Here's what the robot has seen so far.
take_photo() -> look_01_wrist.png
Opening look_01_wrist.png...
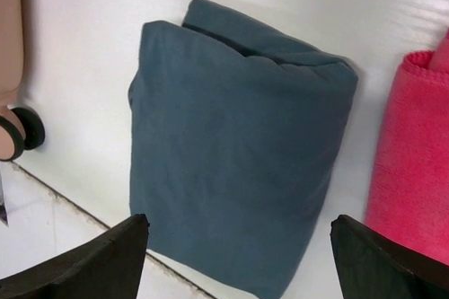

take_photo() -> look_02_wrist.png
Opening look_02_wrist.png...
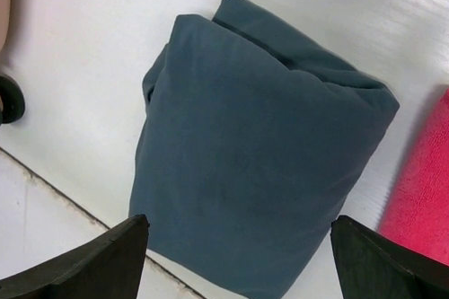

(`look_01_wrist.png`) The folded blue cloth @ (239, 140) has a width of 0.154 m.
